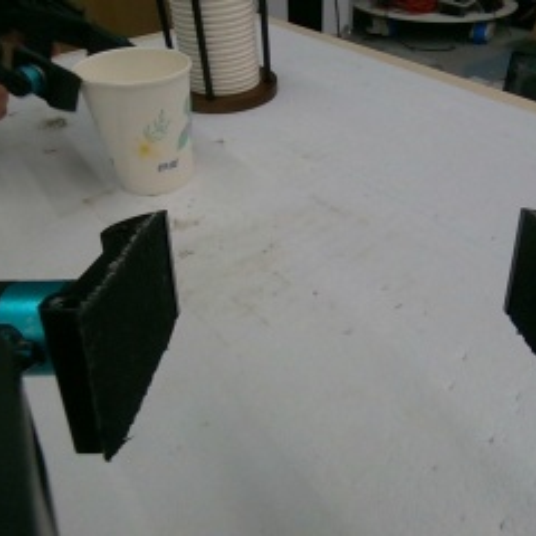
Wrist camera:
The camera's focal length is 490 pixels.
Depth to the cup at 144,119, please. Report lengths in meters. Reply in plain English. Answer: The range from the camera to the cup at 144,119 is 0.299 meters.
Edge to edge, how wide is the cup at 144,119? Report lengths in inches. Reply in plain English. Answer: The width of the cup at 144,119 is 2.4 inches.
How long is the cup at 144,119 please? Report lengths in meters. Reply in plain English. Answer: In the real world, the longest dimension of the cup at 144,119 is about 0.099 meters.
